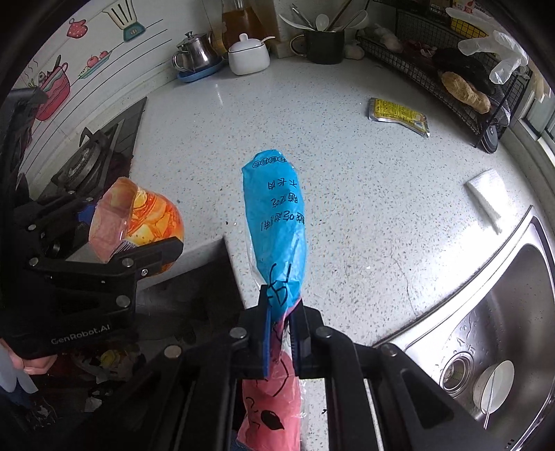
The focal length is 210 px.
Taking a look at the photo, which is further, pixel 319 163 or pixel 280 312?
pixel 319 163

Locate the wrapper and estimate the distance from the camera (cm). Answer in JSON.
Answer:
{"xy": [276, 215], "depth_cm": 10.0}

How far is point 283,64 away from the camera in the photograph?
0.351 m

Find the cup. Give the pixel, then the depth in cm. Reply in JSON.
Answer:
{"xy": [139, 219], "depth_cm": 10.5}

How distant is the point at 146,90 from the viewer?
0.404 meters

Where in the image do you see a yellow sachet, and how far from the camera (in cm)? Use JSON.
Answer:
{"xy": [399, 116], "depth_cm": 23.7}

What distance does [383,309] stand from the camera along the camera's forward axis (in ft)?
0.520

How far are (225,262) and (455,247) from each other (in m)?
0.257

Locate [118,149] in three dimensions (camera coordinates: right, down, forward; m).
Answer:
(-0.319, -0.174, 0.302)

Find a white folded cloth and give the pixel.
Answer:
(486, 198)

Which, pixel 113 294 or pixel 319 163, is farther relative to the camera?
pixel 319 163

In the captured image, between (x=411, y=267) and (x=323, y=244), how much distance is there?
89 millimetres

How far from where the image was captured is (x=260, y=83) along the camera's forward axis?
320mm

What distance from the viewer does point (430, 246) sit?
172mm

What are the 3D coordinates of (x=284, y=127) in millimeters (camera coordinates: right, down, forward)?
(6, -145, 255)

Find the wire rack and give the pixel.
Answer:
(451, 80)

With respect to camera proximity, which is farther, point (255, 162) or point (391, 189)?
point (391, 189)

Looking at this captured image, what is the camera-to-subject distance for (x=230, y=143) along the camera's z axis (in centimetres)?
25.7

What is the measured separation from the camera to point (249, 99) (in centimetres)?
29.8

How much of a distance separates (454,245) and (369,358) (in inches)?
7.45

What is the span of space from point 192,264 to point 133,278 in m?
0.142

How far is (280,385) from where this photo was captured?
0.086 metres

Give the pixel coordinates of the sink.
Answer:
(486, 312)
